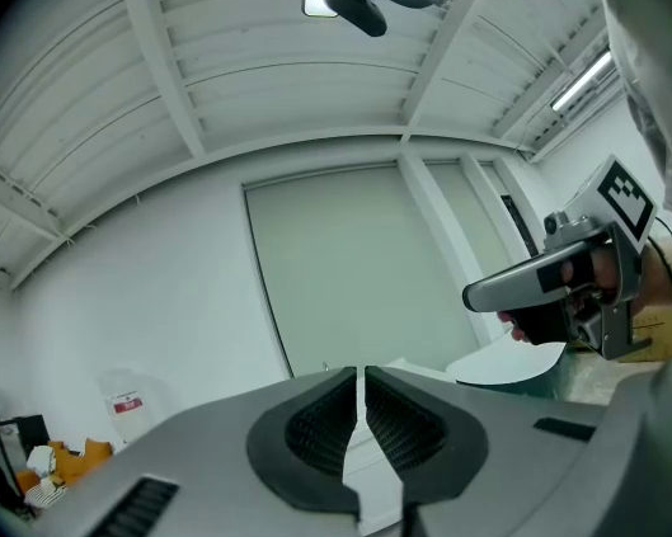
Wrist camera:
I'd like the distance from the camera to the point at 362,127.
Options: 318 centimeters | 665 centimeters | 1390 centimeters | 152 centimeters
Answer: 152 centimeters
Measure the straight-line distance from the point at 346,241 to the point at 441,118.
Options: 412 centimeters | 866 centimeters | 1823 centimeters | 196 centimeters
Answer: 196 centimeters
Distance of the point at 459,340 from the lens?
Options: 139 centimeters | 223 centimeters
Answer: 139 centimeters
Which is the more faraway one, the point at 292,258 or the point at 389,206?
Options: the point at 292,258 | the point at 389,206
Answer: the point at 389,206
